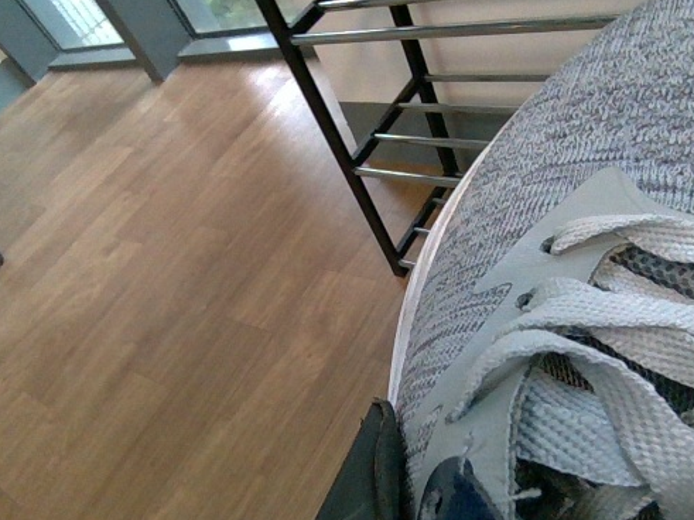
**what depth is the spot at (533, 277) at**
3.6 inches

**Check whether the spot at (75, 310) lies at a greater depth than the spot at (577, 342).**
Yes

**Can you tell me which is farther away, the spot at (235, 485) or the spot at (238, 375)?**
The spot at (238, 375)

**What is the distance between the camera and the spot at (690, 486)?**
2.8 inches

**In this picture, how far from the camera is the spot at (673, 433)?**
2.7 inches

